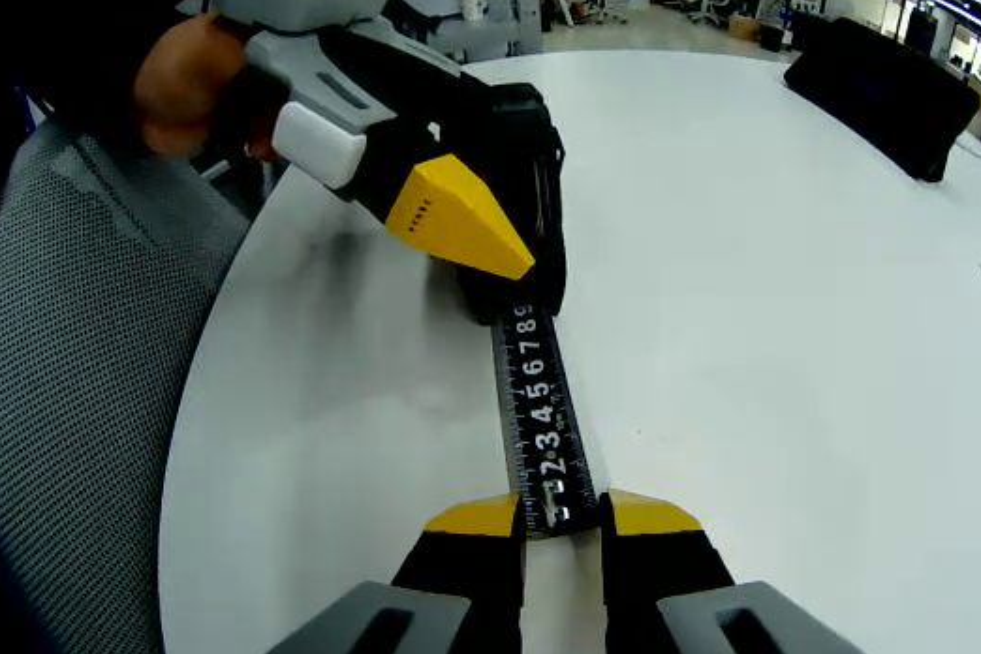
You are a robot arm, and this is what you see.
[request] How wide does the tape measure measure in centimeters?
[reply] 2.4 centimetres
